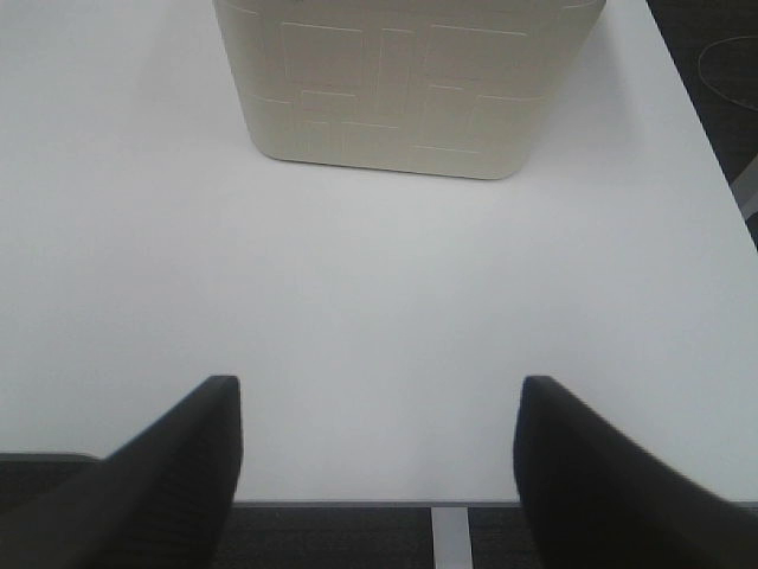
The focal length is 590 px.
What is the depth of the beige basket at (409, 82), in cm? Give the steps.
True size ~ 20.4 cm
Edge pixels: (237, 90), (554, 90)
Size in the image = 554 - 237 = 317 px
Depth = focal length * true size / size in the image = 590 * 20.4 / 317 = 38.0 cm
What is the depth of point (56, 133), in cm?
46.5
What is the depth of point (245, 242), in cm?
42.0
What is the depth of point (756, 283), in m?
0.42
